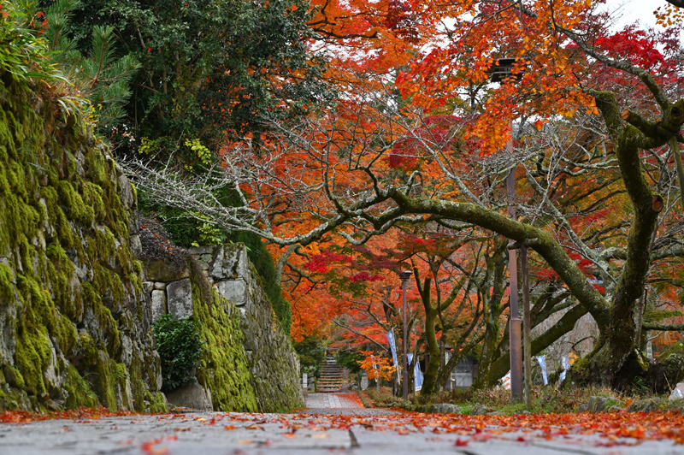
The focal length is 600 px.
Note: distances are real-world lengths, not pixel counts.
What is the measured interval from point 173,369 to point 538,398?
638 centimetres

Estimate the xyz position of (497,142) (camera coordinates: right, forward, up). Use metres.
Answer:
(2.86, 10.98, 1.57)

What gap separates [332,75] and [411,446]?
48.1 feet

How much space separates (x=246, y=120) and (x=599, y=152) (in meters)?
8.01

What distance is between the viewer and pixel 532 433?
3299mm

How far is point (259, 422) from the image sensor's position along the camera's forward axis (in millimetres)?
4523

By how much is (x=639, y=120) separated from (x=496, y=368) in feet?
26.2

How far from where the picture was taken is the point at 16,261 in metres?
5.34

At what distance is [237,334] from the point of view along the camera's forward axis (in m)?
14.5

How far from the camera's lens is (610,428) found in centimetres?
366

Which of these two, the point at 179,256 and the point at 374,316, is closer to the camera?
the point at 179,256

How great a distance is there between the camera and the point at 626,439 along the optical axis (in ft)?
9.29

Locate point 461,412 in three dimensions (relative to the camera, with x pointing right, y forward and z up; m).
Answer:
(2.33, 11.65, -3.62)

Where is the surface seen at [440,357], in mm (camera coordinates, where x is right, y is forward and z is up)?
(3090, 18656, -4080)

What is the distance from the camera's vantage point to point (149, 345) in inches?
360

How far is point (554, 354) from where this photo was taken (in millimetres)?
25547

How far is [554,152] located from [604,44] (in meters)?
2.15

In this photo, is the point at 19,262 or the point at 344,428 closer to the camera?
the point at 344,428

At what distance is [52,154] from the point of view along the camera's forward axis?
6.75 metres

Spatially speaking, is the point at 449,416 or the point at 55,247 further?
the point at 449,416

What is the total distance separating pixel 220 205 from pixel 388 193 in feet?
13.0

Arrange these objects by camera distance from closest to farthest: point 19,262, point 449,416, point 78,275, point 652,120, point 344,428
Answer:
point 344,428, point 19,262, point 78,275, point 449,416, point 652,120

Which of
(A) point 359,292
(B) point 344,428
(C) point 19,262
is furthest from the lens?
(A) point 359,292
